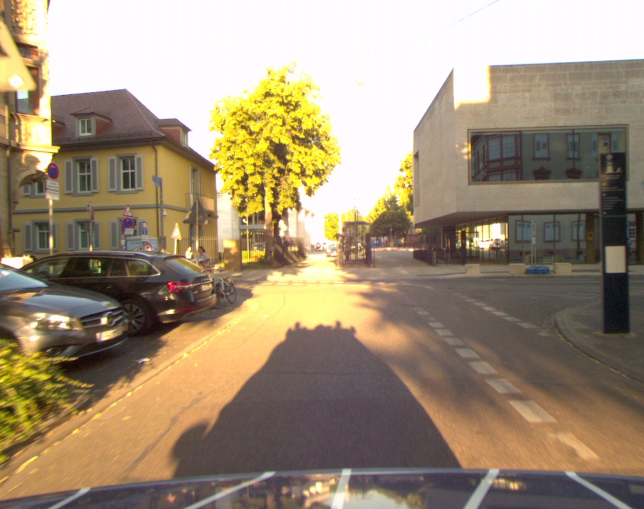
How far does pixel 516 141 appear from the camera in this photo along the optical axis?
33.1 metres

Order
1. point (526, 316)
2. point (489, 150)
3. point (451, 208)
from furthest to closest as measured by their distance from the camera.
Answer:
point (489, 150) → point (451, 208) → point (526, 316)

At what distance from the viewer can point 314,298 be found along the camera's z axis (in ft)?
44.9

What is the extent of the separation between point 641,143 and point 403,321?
19.9 metres

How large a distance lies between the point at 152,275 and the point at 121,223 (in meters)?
18.4

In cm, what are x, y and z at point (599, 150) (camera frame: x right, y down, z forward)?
(2230, -831, 3336)

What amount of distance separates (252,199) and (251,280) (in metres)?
8.85

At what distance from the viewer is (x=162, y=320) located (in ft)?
24.9

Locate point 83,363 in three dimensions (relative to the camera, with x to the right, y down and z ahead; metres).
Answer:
(-2.88, 1.32, 5.52)

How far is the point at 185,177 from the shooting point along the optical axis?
29.7m

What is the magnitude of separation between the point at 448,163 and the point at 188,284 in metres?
19.3

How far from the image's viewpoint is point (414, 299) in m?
12.6

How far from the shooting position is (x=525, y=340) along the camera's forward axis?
7297 millimetres

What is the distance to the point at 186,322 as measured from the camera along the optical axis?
25.6 feet

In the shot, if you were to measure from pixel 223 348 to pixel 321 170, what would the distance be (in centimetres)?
2596

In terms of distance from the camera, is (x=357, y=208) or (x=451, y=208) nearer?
(x=451, y=208)

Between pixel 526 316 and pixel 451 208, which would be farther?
pixel 451 208

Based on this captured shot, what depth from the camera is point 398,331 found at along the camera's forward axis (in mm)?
8174

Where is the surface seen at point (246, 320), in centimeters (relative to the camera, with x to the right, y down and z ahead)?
(-169, 153, 1025)

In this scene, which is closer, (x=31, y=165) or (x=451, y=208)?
(x=31, y=165)

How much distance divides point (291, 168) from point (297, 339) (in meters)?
22.9

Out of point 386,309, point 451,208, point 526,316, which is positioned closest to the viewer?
point 526,316

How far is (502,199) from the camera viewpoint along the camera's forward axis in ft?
71.6
